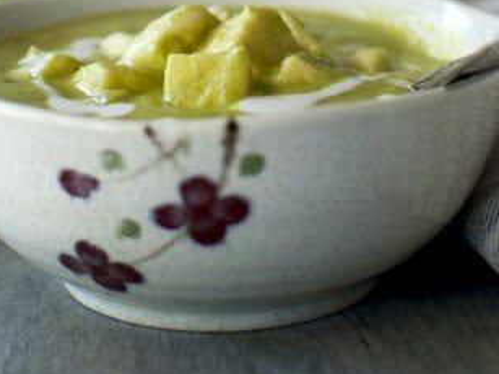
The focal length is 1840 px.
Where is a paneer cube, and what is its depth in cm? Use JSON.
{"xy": [169, 36], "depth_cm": 47.0}
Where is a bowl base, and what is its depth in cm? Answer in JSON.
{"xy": [223, 314], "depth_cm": 44.5}
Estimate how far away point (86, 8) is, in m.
0.56
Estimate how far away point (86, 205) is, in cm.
42.7
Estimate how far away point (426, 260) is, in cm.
48.4
